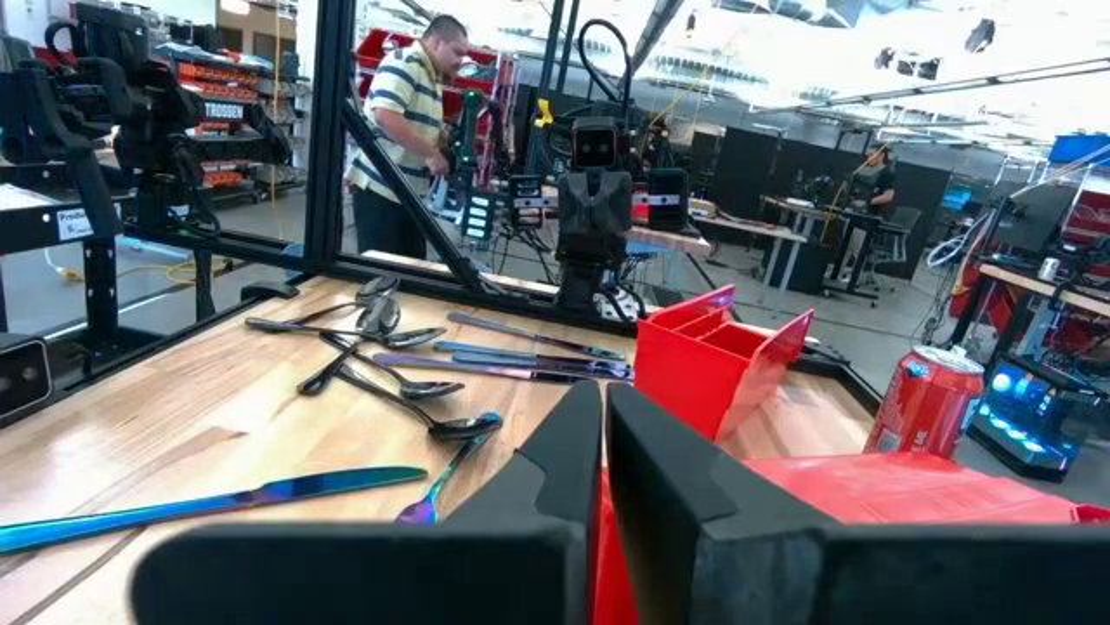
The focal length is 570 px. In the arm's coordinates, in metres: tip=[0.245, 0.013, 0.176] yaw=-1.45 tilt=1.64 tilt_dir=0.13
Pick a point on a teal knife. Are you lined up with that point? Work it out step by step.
Teal knife: pixel (32, 535)
Going straight down, the gripper lands: below the picture
Gap right in the picture ≈ -0.246 m
Gap up in the picture ≈ 0.141 m
Picture right, in the arm's axes = (cos(yaw), sin(yaw)) = (cos(-1.45), sin(-1.45)) = (0.121, -0.993)
Picture up, in the arm's axes = (-sin(yaw), cos(yaw)) = (0.993, 0.121)
Move = gap right · picture right + gap up · picture up = -0.246 · (0.121, -0.993) + 0.141 · (0.993, 0.121) = (0.110, 0.261) m
Target = tip + move = (0.245, 0.013) + (0.110, 0.261) = (0.355, 0.274) m
Distance to move = √(0.110² + 0.261²) = 0.283 m
Lined up (within 0.02 m)? 0.283 ≥ 0.02, so no
